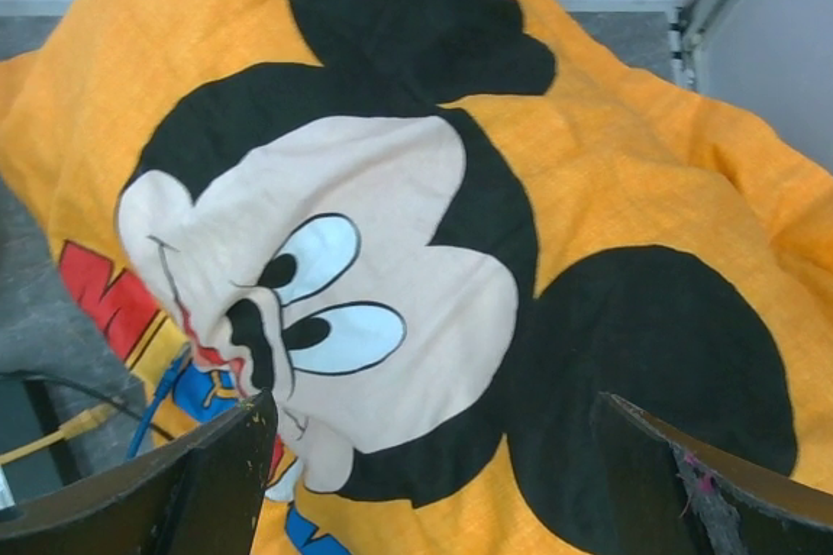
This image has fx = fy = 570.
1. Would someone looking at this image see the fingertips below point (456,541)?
No.
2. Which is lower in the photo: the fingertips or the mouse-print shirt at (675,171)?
The fingertips are lower in the photo.
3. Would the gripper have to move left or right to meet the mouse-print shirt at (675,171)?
Looks like right.
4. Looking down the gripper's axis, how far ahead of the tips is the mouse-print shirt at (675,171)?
16.0 centimetres forward.
